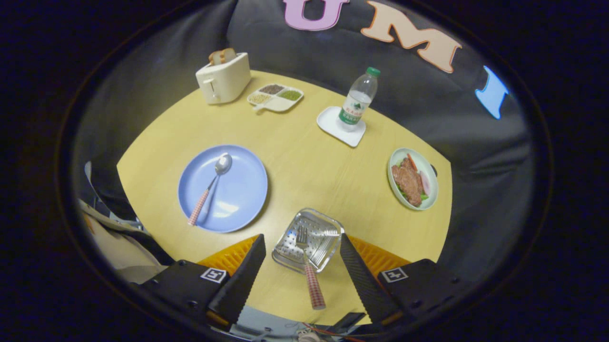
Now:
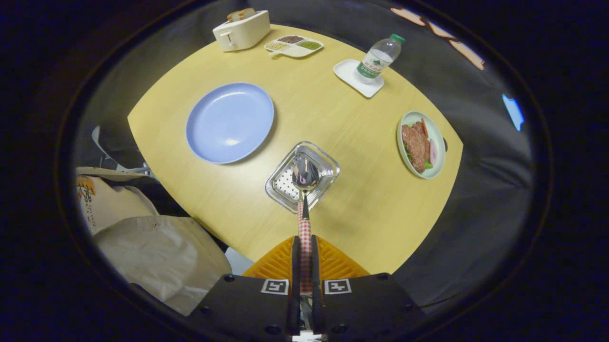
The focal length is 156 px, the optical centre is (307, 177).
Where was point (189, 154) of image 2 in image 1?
[184, 218]
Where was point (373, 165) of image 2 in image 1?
[372, 213]
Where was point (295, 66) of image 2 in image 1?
[280, 122]
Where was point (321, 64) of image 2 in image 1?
[304, 117]
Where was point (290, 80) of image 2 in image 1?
[276, 140]
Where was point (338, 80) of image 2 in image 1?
[323, 133]
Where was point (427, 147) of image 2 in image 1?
[419, 180]
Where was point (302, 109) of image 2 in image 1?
[294, 171]
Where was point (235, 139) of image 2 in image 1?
[231, 207]
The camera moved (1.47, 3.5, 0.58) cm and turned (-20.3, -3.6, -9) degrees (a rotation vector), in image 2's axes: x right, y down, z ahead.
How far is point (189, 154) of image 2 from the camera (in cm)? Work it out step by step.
Match in image 1: (184, 218)
Lens distortion: too large to triangulate
Estimated depth ≈ 30.6 cm
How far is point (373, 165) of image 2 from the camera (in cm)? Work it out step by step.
Match in image 1: (372, 213)
Lens distortion: too large to triangulate
Estimated depth ≈ 34.2 cm
